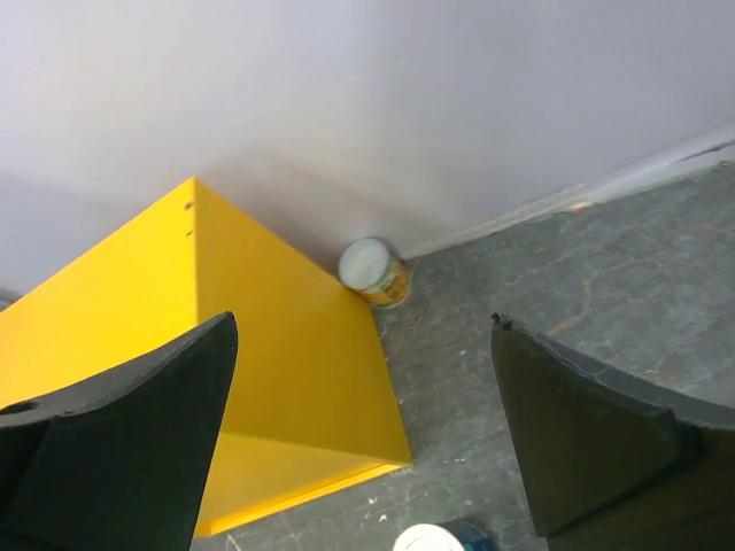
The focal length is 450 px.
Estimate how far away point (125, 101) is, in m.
0.438
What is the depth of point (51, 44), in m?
0.384
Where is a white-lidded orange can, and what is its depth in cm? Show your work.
Location: (371, 270)
Endpoints: (348, 247), (401, 301)
Apparent size = sqrt((401 - 348)^2 + (301 - 247)^2) = 76 px
Actual size: about 11.1 cm
Depth = focal length * actual size / apparent size = 450 * 11.1 / 76 = 65.7 cm
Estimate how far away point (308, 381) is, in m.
0.428
